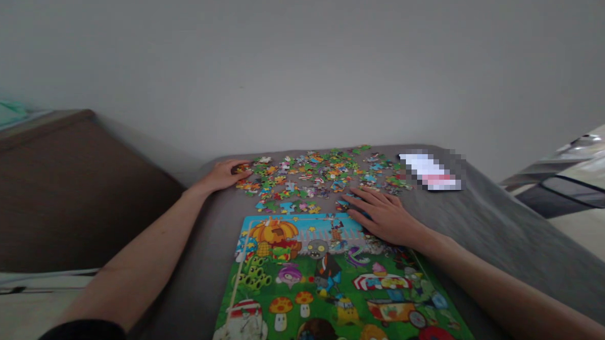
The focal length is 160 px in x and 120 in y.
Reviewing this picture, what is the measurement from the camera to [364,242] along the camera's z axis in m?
0.27

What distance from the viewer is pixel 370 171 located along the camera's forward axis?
41.4cm

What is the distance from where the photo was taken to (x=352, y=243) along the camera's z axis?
0.27 meters

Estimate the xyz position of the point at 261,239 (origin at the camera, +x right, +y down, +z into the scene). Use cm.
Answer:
(-7.2, 16.2, 28.0)

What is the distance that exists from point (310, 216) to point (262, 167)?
20.8 cm

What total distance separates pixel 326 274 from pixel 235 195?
0.26 m

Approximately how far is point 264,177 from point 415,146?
44.3 centimetres

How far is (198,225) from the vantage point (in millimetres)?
298

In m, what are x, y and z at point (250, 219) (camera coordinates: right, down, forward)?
(-0.100, 0.128, 0.311)

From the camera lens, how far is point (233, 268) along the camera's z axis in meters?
0.24

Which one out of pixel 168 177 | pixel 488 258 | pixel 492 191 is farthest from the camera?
pixel 168 177

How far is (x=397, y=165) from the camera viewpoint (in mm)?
425

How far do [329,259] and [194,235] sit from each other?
237 millimetres

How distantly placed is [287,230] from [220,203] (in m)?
0.16

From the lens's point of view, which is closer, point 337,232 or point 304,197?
point 337,232

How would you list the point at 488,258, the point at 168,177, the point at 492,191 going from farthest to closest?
the point at 168,177
the point at 492,191
the point at 488,258

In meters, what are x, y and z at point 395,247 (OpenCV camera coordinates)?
(0.152, 0.170, 0.266)

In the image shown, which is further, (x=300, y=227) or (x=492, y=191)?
(x=492, y=191)

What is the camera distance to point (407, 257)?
0.833ft

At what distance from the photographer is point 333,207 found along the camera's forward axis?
334 millimetres

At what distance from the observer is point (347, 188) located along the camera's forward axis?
1.223 ft

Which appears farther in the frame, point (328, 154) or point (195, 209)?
point (328, 154)

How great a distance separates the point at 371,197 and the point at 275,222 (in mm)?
198
